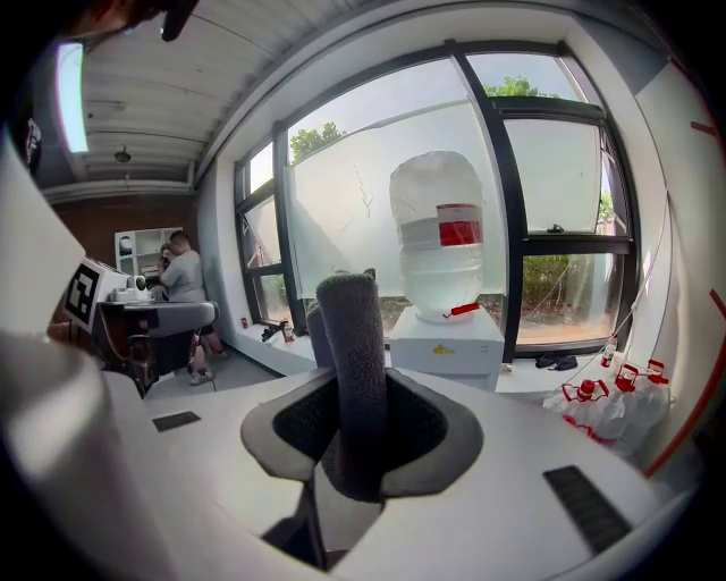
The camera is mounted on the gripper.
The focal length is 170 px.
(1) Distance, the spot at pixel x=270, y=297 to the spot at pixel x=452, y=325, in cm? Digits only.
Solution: 209.5
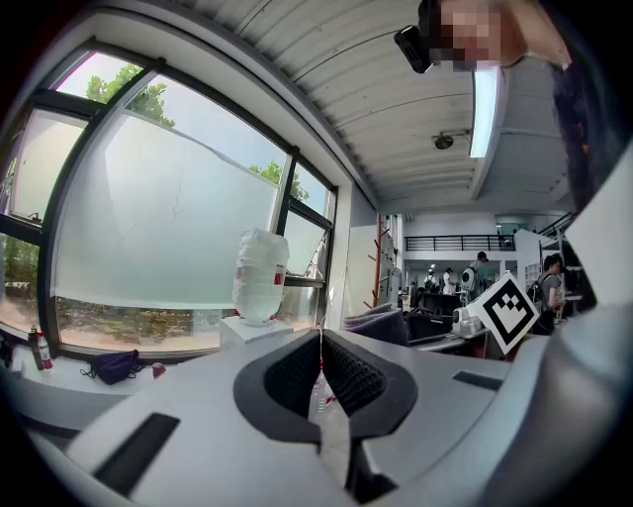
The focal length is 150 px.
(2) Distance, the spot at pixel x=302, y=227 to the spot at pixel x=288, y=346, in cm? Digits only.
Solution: 174.1
